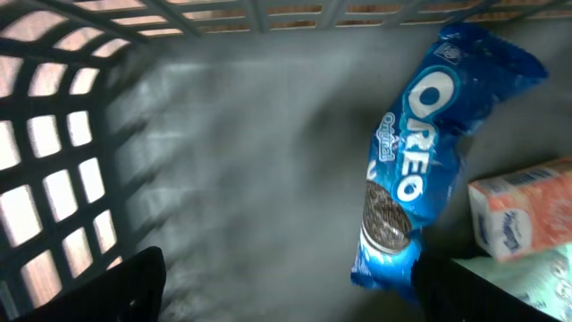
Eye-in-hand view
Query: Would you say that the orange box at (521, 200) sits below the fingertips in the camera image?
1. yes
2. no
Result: 2
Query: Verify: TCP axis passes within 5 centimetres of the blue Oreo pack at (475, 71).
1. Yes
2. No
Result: 2
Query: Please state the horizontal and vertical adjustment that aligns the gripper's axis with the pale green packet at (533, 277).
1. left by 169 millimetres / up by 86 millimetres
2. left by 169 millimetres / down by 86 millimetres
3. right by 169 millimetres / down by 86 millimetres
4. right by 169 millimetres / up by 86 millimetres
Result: 3
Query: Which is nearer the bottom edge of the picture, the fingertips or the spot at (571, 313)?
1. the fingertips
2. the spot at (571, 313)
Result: 2
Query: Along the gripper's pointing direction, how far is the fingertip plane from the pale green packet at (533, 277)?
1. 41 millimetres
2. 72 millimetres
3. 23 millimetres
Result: 2
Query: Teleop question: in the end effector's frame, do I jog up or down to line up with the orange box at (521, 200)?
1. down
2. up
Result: 1
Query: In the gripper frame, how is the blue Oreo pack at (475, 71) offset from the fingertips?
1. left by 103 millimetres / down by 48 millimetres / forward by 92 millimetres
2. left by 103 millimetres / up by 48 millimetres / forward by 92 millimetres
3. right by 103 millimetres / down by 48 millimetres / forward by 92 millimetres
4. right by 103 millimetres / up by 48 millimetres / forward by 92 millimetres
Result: 4
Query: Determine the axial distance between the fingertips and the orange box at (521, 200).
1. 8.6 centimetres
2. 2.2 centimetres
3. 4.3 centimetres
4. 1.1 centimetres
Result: 1
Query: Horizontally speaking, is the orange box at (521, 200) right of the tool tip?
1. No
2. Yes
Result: 2
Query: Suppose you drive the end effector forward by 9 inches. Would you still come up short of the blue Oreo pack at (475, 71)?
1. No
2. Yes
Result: 1
